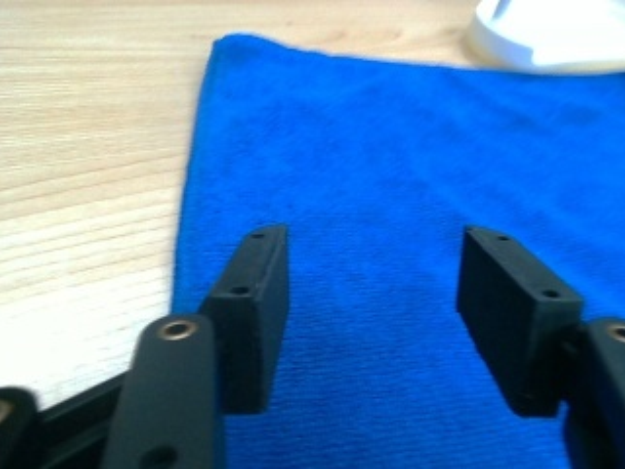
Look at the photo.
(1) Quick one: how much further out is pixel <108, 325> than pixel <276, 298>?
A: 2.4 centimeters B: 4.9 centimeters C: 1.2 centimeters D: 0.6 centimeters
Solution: B
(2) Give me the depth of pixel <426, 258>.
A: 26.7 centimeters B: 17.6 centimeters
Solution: B
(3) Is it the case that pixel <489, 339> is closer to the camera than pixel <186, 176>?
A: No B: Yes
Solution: B
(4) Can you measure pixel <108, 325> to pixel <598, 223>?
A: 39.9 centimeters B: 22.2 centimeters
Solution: B
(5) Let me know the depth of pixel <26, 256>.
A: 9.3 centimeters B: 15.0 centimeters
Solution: B
